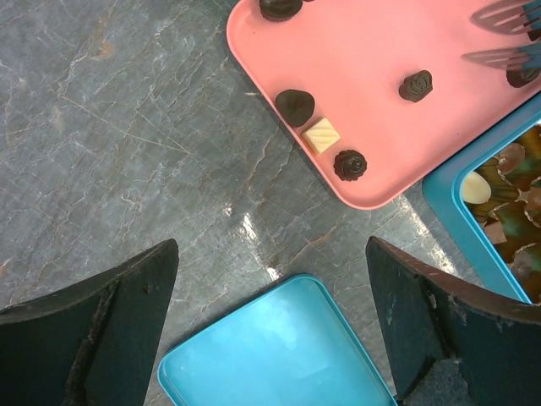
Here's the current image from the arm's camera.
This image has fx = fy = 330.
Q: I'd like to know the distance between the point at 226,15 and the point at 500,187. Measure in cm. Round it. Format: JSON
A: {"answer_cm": 28}
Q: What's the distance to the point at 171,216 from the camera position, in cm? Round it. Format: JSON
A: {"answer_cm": 31}
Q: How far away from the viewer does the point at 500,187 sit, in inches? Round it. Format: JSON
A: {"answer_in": 11}
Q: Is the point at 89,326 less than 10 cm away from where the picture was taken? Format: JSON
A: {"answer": true}
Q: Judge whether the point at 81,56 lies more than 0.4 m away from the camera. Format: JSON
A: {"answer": false}
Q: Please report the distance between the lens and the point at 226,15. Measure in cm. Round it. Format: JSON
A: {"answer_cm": 30}
